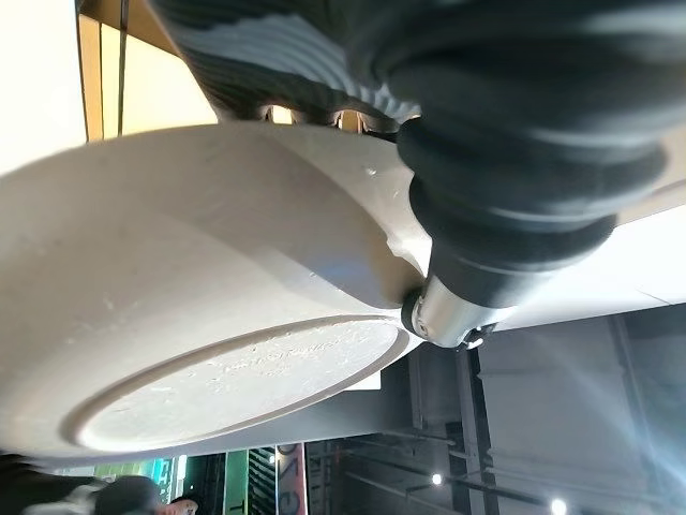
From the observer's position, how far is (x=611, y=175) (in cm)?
5.7

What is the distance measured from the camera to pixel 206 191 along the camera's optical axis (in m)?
0.087

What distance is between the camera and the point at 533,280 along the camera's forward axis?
0.283 ft

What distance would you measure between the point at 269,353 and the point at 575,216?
121 mm

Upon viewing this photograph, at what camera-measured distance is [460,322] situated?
11.2cm

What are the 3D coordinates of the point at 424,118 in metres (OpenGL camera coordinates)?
(0.014, 0.029, -0.061)

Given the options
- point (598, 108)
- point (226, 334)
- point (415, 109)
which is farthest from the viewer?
point (226, 334)

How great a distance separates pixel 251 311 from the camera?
0.114 m

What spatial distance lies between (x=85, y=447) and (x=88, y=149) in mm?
154

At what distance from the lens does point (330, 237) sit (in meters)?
0.109

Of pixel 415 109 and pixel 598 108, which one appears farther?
pixel 415 109

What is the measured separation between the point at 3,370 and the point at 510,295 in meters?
0.155

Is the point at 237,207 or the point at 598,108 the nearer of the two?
the point at 598,108

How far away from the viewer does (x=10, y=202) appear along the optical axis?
82mm

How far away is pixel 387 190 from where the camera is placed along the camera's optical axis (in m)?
0.109

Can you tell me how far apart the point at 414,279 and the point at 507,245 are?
6.6cm

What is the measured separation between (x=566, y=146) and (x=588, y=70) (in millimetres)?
11

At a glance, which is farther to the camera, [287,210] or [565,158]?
[287,210]

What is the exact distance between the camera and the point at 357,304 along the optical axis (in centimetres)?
13.4

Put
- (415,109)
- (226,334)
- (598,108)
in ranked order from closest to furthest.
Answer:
(598,108) < (415,109) < (226,334)

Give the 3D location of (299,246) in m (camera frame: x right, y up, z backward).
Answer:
(-0.016, 0.010, -0.106)

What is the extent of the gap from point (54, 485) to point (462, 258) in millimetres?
242

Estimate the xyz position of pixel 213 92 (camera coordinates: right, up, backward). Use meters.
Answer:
(-0.036, 0.049, -0.090)
